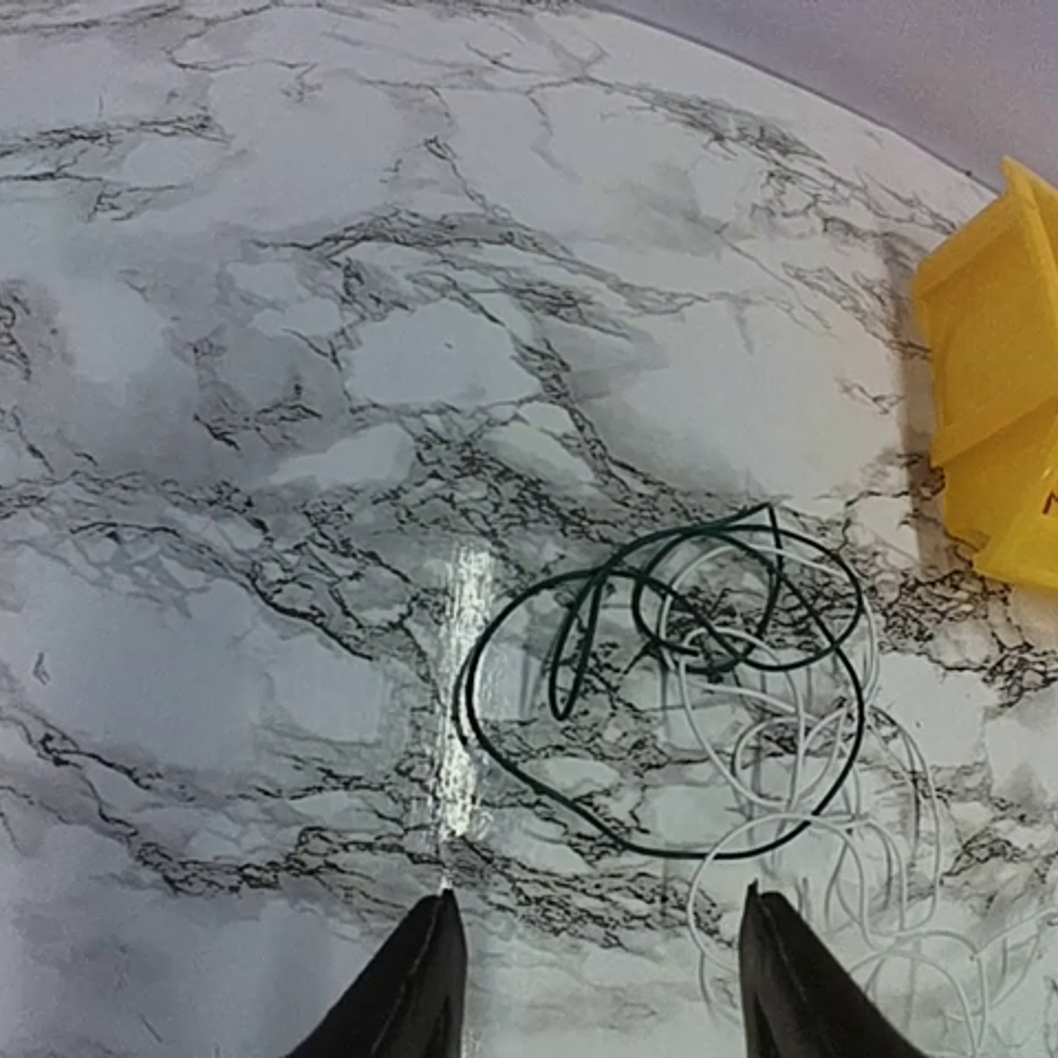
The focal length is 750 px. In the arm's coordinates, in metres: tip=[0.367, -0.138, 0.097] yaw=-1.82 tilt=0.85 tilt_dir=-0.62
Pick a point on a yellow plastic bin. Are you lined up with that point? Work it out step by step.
Yellow plastic bin: pixel (1039, 439)
Spot straight below the gripper: (469, 873)
Offset right in the image ≈ 0.178 m
Offset up in the image ≈ 0.126 m
Image right, in the arm's axes = (cos(yaw), sin(yaw)) = (cos(-1.82), sin(-1.82)) = (-0.247, -0.969)
Image up, in the arm's axes = (-sin(yaw), cos(yaw)) = (0.969, -0.247)
Move = offset right × image right + offset up × image up = 0.178 × (-0.247, -0.969) + 0.126 × (0.969, -0.247) = (0.078, -0.204) m
Goal = tip + move = (0.367, -0.138) + (0.078, -0.204) = (0.445, -0.342) m
Length of the move = √(0.078² + (-0.204)²) = 0.218 m
Lined up (within 0.02 m)? 0.218 ≥ 0.02, so no
